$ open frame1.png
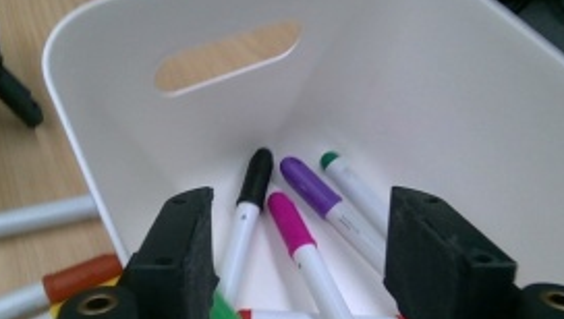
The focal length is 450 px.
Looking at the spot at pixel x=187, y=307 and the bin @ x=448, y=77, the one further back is the bin @ x=448, y=77.
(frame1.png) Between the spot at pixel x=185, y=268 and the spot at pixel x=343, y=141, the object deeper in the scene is the spot at pixel x=343, y=141.
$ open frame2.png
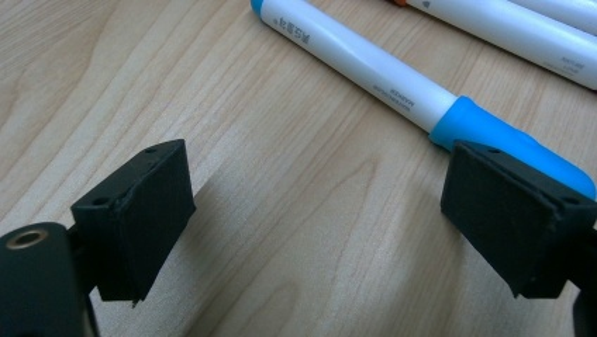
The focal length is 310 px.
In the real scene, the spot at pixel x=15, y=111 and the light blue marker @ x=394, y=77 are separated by 0.139 m, point to point.
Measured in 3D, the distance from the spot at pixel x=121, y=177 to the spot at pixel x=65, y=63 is 0.093 m.
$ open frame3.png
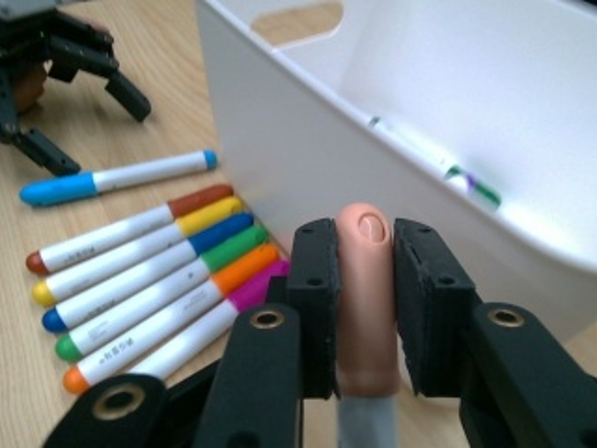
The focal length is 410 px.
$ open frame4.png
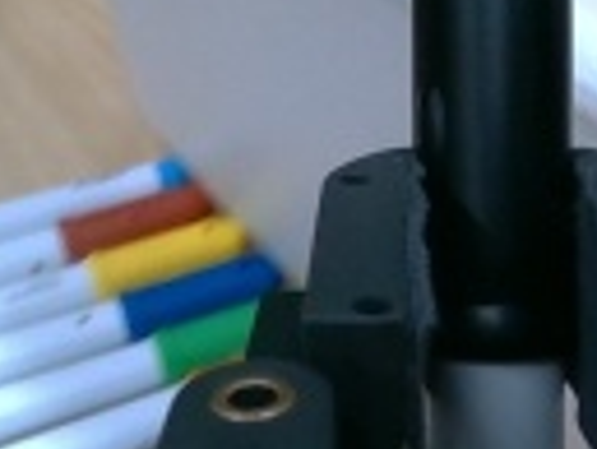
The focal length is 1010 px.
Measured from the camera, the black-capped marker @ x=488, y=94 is 0.095 m away.
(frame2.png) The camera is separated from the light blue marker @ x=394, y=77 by 0.103 m.
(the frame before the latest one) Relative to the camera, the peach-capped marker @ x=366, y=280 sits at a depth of 0.092 m.
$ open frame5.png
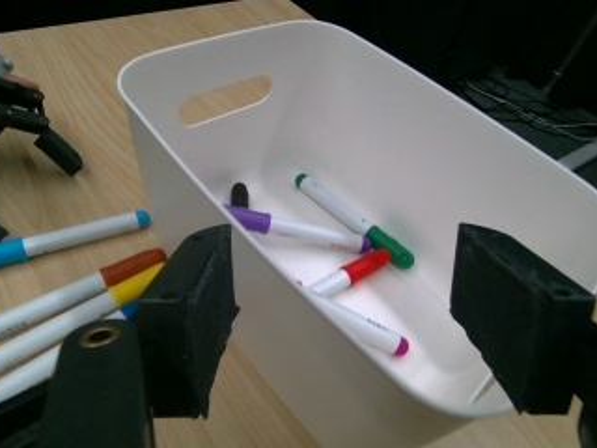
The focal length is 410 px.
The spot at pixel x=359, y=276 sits 0.321 m from the camera.
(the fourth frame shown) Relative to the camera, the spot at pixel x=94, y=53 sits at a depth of 0.392 m.
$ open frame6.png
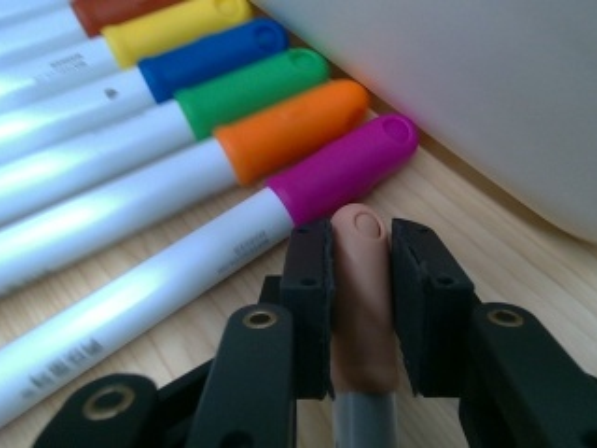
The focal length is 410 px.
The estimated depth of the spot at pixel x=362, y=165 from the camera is 0.112 m.
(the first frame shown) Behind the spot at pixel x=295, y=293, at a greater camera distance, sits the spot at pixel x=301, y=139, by 0.050 m.
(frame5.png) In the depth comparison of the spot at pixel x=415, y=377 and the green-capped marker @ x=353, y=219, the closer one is the spot at pixel x=415, y=377.
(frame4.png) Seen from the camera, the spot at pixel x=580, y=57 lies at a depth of 0.365 m.
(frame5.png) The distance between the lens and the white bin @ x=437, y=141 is 0.289 m.
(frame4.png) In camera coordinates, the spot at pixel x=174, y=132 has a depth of 0.323 m.
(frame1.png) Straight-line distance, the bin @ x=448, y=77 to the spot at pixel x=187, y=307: 0.201 m.
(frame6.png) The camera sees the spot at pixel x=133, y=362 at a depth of 0.107 m.
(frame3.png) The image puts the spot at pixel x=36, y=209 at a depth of 0.302 m.
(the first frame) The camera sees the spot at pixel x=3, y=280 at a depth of 0.245 m.
